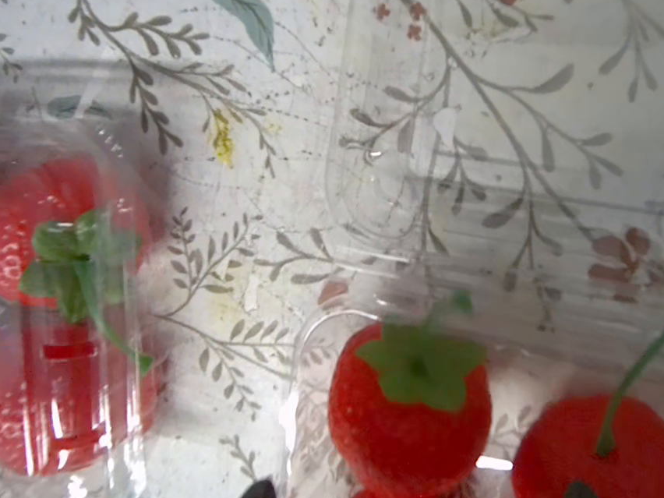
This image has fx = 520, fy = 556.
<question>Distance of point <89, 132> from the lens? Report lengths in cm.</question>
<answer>Looks like 17.9cm.</answer>
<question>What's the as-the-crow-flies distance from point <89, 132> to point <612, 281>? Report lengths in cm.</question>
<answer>Around 16.1cm.</answer>
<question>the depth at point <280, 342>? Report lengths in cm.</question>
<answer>It's about 16.3cm away.</answer>
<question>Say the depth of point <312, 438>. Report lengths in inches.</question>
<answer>6.4in.</answer>
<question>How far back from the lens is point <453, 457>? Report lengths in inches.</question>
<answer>The camera is 4.5in from point <453, 457>.</answer>
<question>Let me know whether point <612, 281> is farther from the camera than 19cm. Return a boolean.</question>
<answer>False</answer>
